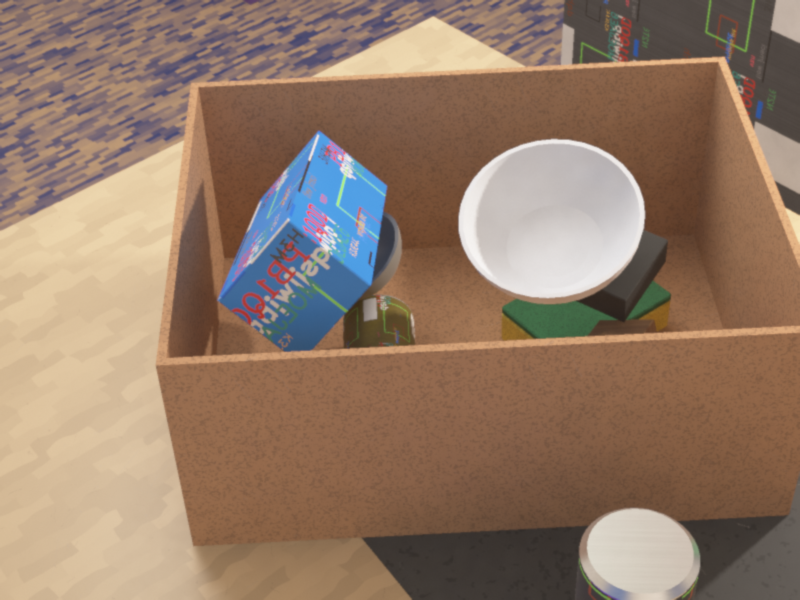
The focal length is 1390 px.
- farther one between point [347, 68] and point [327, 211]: Point [347, 68]
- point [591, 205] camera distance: 37.5 inches
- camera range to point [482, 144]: 42.5 inches
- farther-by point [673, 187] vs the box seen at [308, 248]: 11.1 inches
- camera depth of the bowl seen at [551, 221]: 37.6 inches
